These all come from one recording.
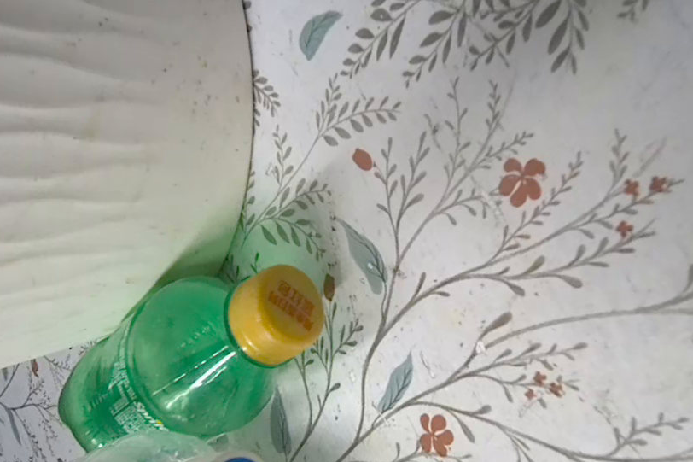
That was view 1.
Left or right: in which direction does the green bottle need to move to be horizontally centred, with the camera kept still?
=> right
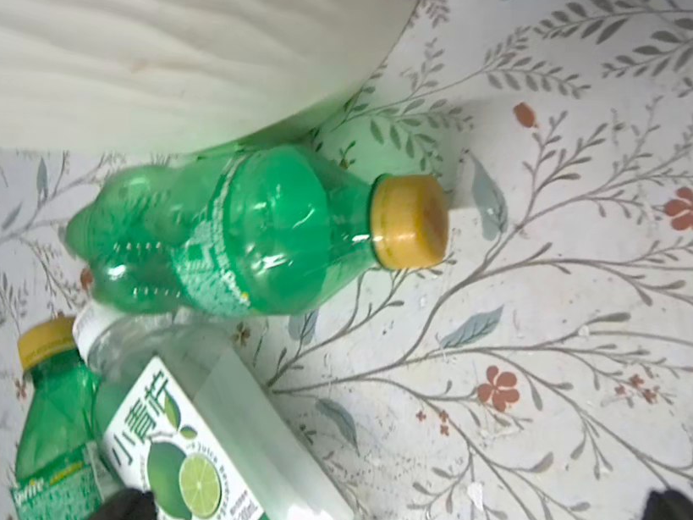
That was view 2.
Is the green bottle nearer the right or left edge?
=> left
